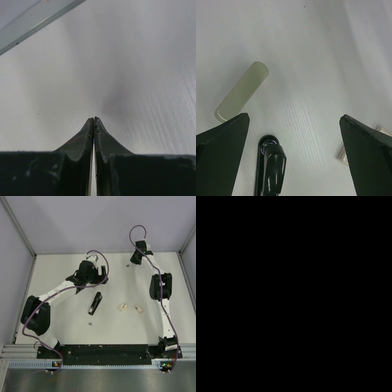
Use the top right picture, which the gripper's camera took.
the pale olive-grey short bar located at x=242, y=92 left or right of hand:
left
end effector approach offset of the pale olive-grey short bar located at x=242, y=92 (centimeters):
7
